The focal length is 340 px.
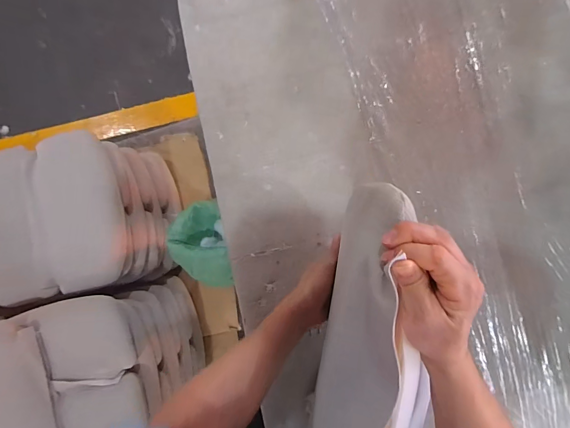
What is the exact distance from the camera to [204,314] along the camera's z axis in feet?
4.127

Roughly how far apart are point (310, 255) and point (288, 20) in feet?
1.434

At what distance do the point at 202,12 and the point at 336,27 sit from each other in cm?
26.6

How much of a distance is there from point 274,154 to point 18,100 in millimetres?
1514

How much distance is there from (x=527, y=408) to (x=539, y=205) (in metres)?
0.324

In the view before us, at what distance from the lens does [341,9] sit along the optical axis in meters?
0.637

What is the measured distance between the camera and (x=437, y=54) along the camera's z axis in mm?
609

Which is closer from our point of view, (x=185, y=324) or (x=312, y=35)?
(x=312, y=35)

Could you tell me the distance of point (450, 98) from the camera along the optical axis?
0.597m

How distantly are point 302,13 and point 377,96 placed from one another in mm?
212

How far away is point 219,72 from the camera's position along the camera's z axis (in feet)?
2.136

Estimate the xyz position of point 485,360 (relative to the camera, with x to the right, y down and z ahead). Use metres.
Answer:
(0.323, 0.237, 0.530)

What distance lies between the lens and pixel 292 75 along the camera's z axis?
63.0 cm

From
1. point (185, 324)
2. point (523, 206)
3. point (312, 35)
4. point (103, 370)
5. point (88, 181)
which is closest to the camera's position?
point (523, 206)

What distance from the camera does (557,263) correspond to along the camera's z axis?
53.9 centimetres

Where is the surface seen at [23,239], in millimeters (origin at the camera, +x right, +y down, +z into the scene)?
(-749, 76, 993)

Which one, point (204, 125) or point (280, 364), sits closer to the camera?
point (280, 364)

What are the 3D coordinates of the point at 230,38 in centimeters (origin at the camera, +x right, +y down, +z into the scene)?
(-10.3, -33.0, 66.3)

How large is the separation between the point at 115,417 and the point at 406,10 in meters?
1.083

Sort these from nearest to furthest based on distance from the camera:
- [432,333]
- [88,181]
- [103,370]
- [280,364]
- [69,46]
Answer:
1. [432,333]
2. [280,364]
3. [103,370]
4. [88,181]
5. [69,46]

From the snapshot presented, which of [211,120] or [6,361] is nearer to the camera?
[211,120]

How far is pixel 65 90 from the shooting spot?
155.5 centimetres

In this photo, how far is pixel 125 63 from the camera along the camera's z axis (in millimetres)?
1536
